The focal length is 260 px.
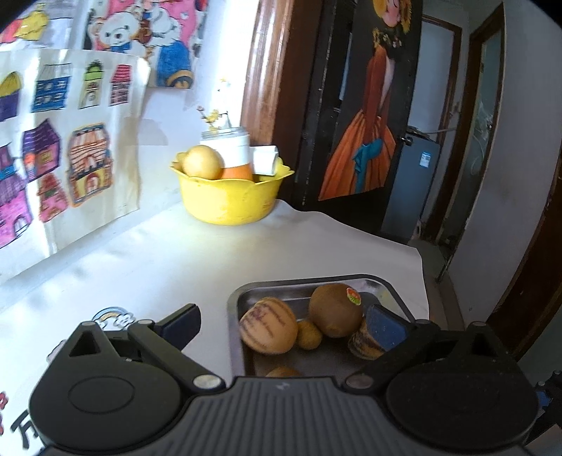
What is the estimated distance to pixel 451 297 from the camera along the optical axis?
1.243 metres

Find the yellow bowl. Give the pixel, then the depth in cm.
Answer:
(230, 200), 38.2 cm

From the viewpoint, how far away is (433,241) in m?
2.100

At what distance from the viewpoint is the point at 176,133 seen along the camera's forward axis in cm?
42.3

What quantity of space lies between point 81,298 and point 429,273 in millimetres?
1879

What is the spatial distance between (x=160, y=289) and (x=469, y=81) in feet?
8.124

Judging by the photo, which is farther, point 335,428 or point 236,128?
point 236,128

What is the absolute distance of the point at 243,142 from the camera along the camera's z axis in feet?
1.282

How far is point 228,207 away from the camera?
392 millimetres

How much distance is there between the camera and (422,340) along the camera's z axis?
78 mm

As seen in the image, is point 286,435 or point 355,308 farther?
point 355,308

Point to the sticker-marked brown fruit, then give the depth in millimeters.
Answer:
[335, 310], 236 millimeters

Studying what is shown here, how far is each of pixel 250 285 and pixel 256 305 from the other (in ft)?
0.243

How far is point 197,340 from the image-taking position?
233 millimetres

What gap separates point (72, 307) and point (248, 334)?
0.696 feet

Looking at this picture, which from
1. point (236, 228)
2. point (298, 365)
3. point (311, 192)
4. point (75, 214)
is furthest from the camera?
point (311, 192)

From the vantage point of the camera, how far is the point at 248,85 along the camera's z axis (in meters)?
0.459

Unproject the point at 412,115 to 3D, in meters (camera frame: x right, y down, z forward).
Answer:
(1.102, -1.086, 1.828)

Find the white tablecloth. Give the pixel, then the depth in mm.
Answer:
(148, 260), 325 mm

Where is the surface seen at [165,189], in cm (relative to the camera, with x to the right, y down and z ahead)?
(-22.1, -10.0, 44.6)
